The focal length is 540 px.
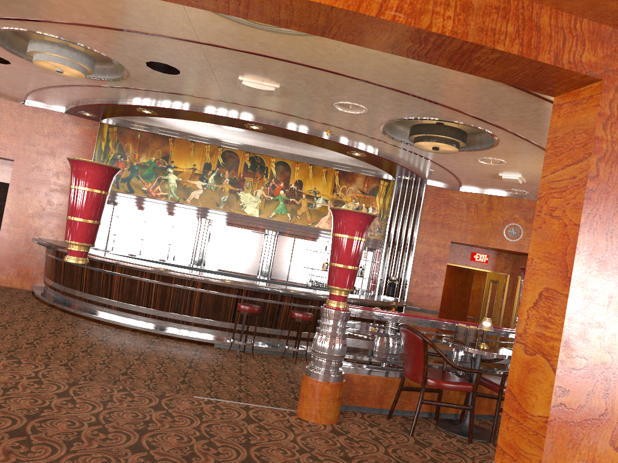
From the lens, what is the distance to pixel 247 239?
11456 millimetres

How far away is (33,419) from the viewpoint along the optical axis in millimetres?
3123

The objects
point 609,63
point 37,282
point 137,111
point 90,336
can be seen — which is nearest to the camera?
point 609,63

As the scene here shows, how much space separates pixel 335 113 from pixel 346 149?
1935 mm

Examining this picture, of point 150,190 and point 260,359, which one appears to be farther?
point 150,190

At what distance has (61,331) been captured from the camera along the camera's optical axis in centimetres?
737

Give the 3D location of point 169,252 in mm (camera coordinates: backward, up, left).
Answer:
(-11256, -282, 2926)

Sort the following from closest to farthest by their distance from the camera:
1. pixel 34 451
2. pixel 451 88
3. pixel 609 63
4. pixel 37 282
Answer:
1. pixel 609 63
2. pixel 34 451
3. pixel 451 88
4. pixel 37 282

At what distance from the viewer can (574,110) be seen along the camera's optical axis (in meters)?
2.09

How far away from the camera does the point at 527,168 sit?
857 centimetres

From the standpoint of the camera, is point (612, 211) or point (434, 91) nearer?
point (612, 211)

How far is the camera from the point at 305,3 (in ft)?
5.86

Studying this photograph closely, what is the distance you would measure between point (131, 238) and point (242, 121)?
164 inches

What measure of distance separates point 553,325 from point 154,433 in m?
2.39

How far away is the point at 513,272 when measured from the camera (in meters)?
12.1

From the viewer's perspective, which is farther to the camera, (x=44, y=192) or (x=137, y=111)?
(x=44, y=192)

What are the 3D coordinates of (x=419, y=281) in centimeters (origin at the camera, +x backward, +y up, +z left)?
(-1139, -90, -234)

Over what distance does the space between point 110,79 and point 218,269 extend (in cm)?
482

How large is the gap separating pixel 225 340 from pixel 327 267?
3.76 metres

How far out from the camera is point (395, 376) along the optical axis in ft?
15.1

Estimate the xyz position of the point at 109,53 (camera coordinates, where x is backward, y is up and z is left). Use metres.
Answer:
(-6.48, 2.24, 2.41)

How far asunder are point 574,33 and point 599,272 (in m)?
0.88

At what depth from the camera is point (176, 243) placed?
11262 millimetres
